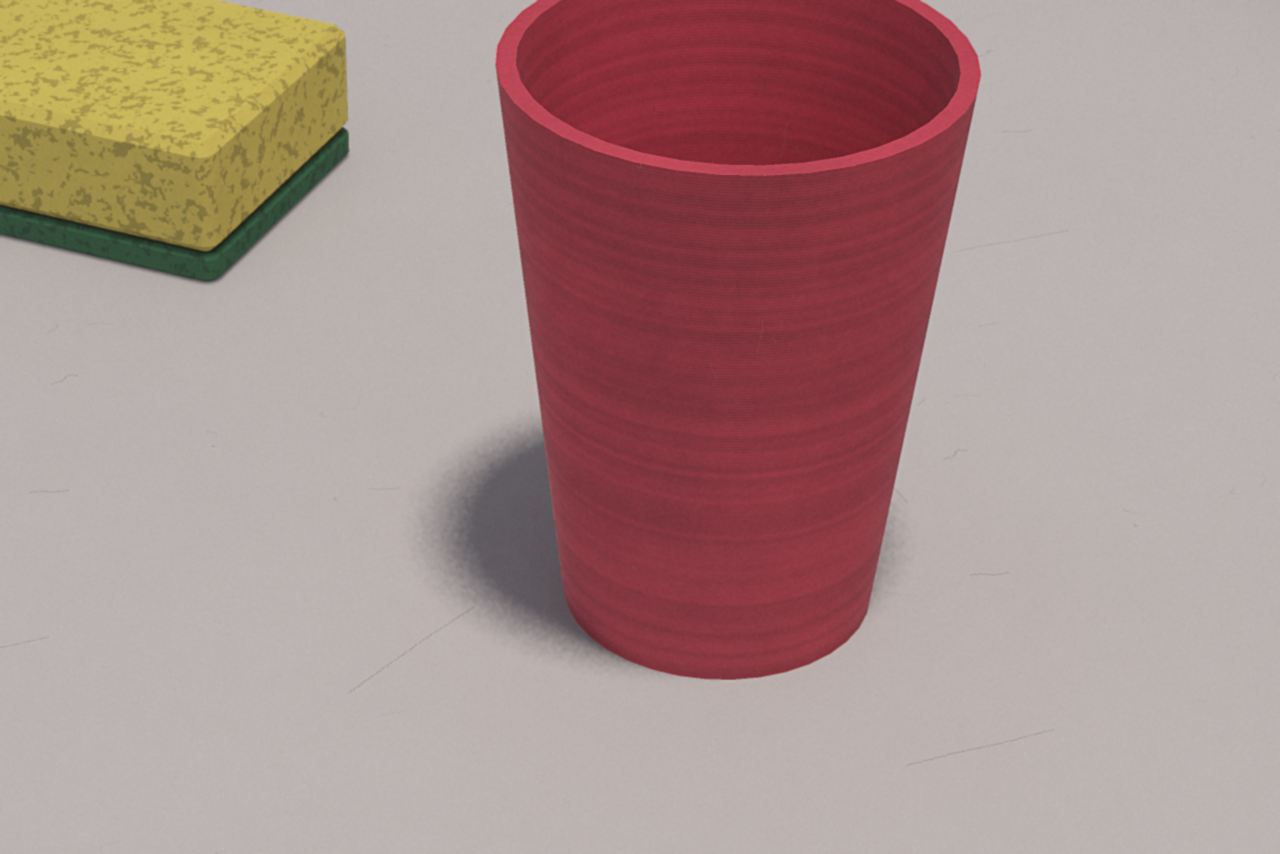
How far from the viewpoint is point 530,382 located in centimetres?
58.0

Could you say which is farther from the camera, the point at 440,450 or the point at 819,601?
the point at 440,450

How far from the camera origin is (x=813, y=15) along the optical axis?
50.5 cm

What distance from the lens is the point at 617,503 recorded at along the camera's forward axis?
1.612ft

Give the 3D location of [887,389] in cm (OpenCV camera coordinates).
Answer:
(3.7, -0.6, 48.5)

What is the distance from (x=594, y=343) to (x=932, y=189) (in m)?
0.054

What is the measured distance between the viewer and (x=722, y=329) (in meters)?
0.464

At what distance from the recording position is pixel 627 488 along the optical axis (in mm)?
488

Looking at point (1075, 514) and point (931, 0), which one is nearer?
point (1075, 514)

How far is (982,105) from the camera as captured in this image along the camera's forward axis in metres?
0.674

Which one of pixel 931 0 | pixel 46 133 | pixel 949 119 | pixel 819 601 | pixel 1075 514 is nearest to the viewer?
pixel 949 119

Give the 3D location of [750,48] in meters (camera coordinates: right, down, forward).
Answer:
(0.017, -0.059, 0.510)

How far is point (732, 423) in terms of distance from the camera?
475 millimetres

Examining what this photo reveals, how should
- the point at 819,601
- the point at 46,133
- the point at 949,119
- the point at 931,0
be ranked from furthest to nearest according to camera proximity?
the point at 931,0, the point at 46,133, the point at 819,601, the point at 949,119

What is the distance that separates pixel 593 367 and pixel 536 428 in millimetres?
90

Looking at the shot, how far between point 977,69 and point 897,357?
0.044 meters

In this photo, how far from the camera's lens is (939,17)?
490 mm

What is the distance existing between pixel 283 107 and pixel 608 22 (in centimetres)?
13.1

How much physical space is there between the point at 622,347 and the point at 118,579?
105 mm

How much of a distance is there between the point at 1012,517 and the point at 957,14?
194 mm

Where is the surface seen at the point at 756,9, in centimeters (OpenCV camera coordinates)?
(1.8, -6.5, 50.7)

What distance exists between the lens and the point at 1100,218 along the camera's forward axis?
634mm
